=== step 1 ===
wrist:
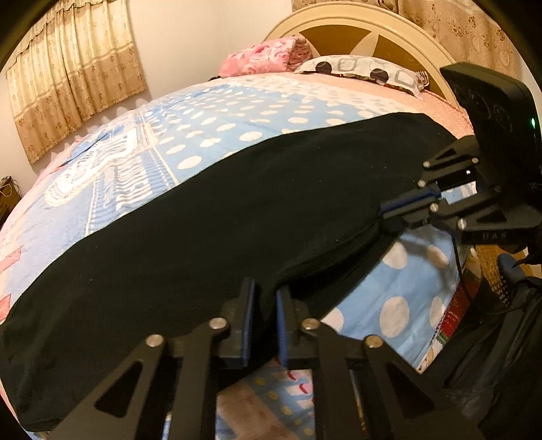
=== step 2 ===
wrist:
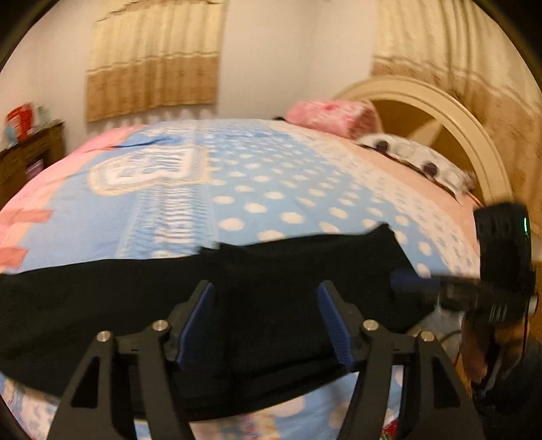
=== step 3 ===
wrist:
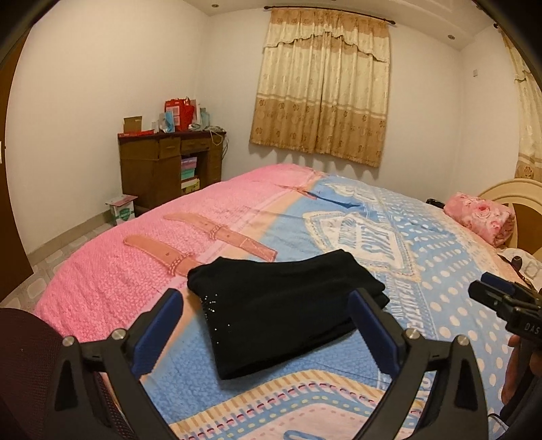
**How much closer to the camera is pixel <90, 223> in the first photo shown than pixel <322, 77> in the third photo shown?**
1536 millimeters

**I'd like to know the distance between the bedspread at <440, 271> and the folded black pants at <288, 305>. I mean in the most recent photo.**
roughly 474 millimeters

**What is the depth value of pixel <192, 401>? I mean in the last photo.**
roughly 156 millimeters

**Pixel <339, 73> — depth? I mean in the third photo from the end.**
roughly 694 millimeters

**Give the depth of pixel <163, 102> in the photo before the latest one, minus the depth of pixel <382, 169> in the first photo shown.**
1446 millimeters

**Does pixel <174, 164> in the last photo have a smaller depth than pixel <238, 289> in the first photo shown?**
no

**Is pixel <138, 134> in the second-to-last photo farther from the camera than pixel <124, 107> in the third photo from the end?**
no

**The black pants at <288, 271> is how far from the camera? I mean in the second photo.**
roughly 210 millimeters

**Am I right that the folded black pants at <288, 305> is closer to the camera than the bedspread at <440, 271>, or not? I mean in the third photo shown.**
yes

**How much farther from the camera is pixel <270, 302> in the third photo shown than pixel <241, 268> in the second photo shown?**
57 millimeters

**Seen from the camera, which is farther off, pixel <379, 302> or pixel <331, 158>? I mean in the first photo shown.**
pixel <331, 158>

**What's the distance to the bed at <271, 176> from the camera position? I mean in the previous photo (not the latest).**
roughly 433 millimeters

